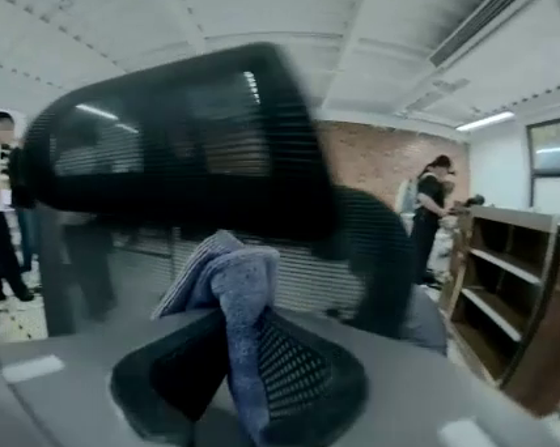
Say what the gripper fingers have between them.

A bluish-grey cloth

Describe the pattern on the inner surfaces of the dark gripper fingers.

They have a grid of small holes, like a mesh.

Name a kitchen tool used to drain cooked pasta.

A colander

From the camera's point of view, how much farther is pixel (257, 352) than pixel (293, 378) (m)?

Compared with pixel (293, 378), pixel (257, 352) is farther from the lens by 0.021 m.

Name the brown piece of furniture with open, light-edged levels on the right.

A shelf unit

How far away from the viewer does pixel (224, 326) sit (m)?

The picture puts pixel (224, 326) at a depth of 0.091 m.

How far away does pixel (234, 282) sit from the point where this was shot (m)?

The estimated depth of pixel (234, 282) from the camera is 0.092 m.

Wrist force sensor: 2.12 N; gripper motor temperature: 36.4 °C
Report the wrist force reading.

2.12 N

